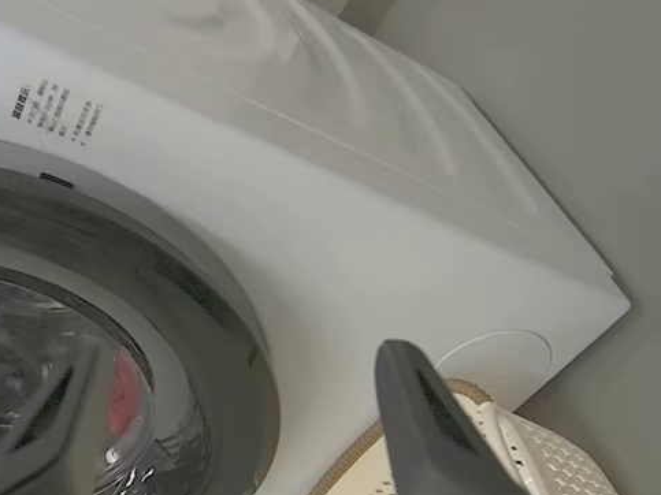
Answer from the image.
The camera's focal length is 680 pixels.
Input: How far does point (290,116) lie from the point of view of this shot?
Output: 45.5 centimeters
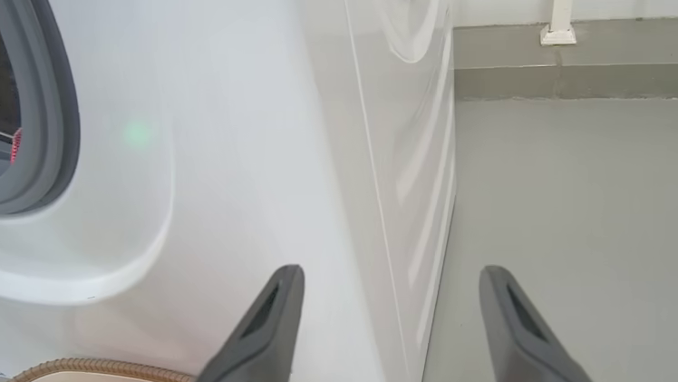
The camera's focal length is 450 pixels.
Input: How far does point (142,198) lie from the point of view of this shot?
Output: 26.7 centimeters
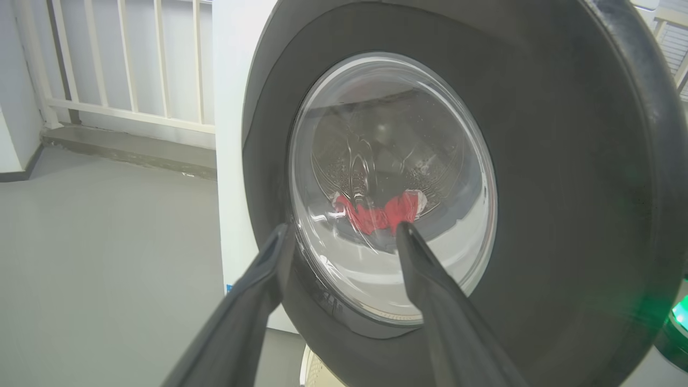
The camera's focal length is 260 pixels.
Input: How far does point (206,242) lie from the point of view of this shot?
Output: 88.9 centimeters
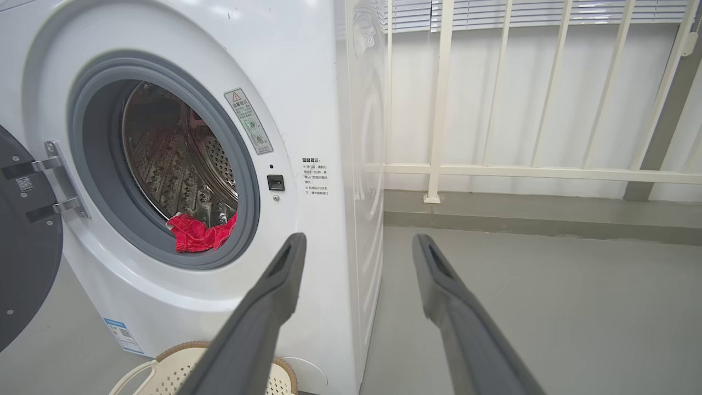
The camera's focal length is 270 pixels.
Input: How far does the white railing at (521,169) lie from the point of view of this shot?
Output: 107.4 centimeters
